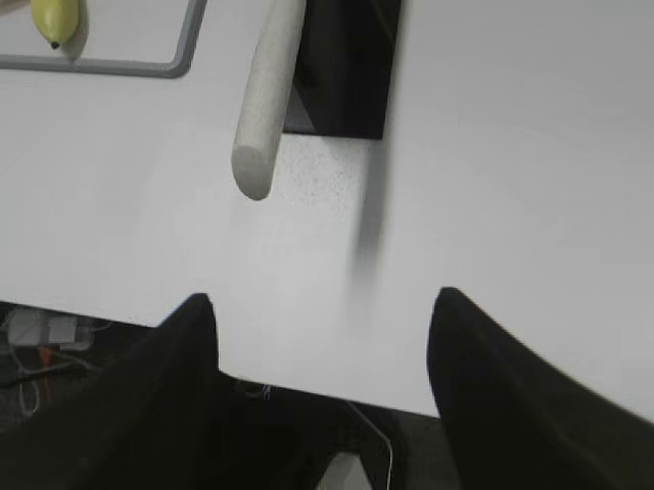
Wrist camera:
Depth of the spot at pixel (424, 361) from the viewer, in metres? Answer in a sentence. The z-distance from the camera to the spot at pixel (424, 361) is 0.327 m.
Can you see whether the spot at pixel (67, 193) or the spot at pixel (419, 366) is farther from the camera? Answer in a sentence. For the spot at pixel (67, 193) versus the spot at pixel (419, 366), the deeper object is the spot at pixel (67, 193).
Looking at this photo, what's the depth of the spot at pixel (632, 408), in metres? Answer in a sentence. The spot at pixel (632, 408) lies at roughly 0.301 m from the camera.
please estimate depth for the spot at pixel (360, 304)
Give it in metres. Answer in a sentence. The spot at pixel (360, 304) lies at roughly 0.343 m from the camera.
